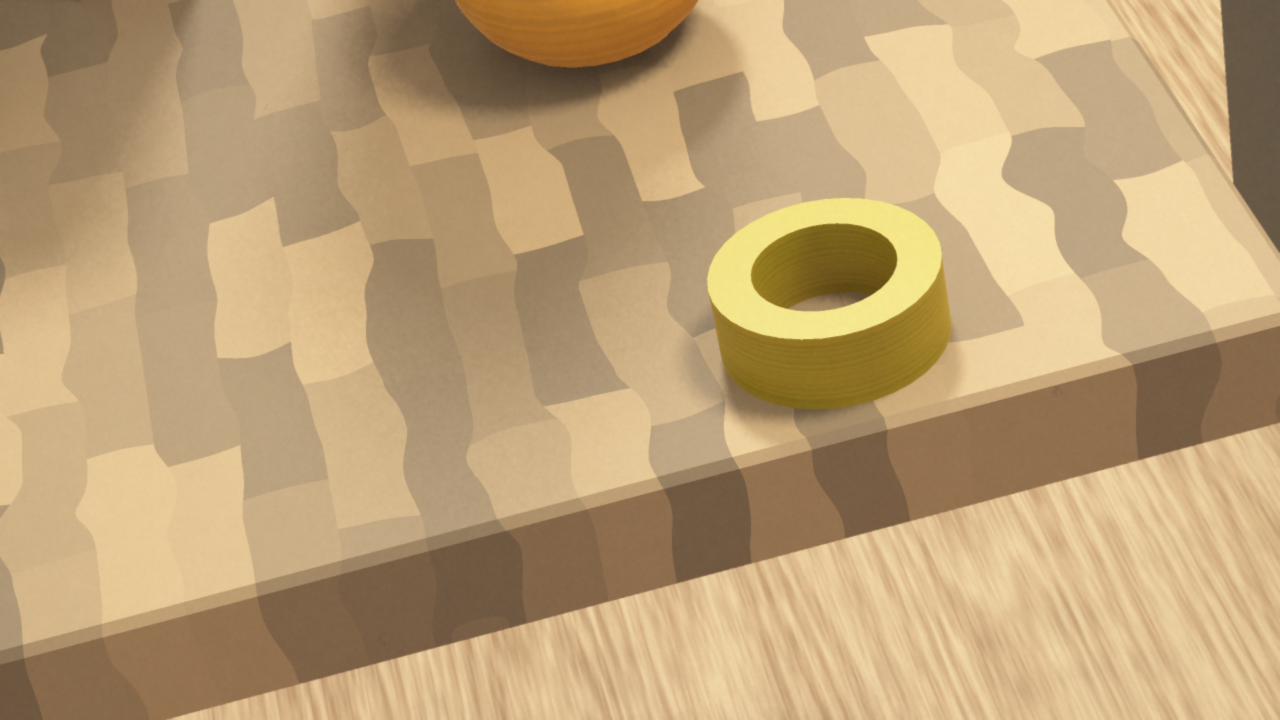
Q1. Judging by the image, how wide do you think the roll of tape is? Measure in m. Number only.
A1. 0.050

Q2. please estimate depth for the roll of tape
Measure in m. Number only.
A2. 0.660

